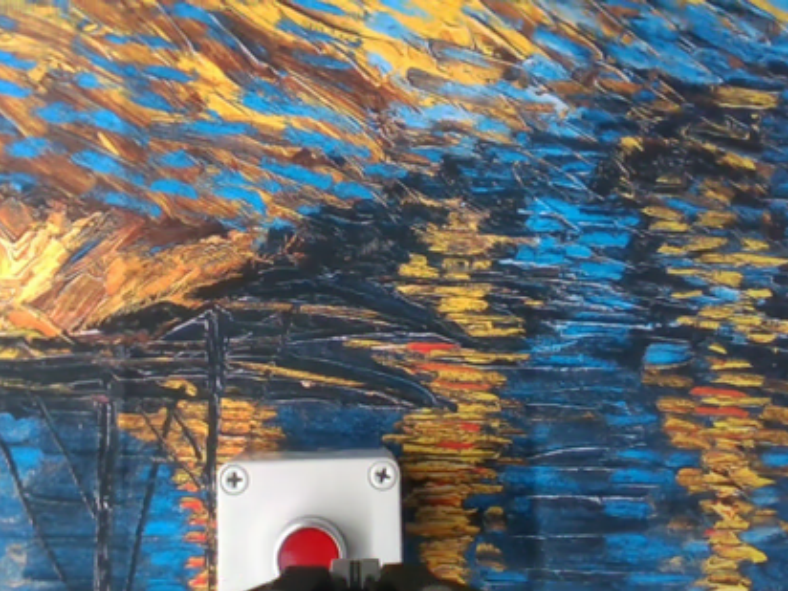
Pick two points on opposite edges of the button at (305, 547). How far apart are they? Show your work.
Actual size ≈ 2.1 cm
Edge pixels: (280, 549), (338, 545)
Size in pixels = sqrt((338 - 280)^2 + (549 - 545)^2) = 58 px
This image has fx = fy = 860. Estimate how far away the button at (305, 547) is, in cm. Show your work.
Distance = focal length * actual size / size in pixels = 860 * 2.1 / 58 = 31.1 cm
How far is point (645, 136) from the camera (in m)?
0.410
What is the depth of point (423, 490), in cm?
39.9
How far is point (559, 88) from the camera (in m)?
0.410
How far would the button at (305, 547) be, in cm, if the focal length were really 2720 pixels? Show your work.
Distance = focal length * actual size / size in pixels = 2720 * 2.1 / 58 = 98.5 cm
